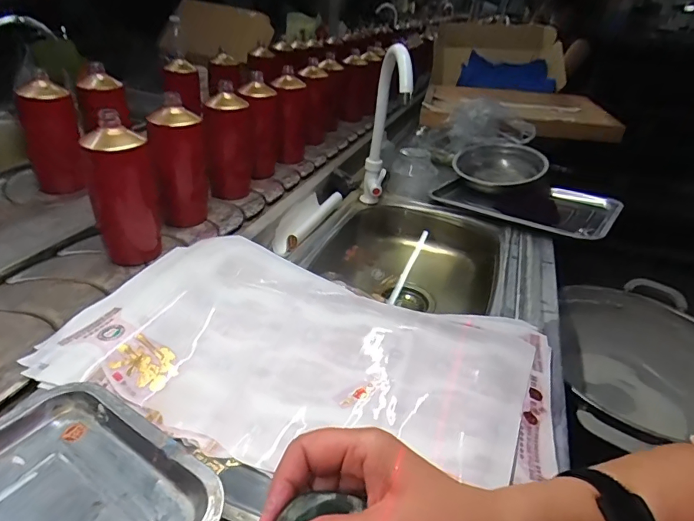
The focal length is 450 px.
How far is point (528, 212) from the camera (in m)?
0.93
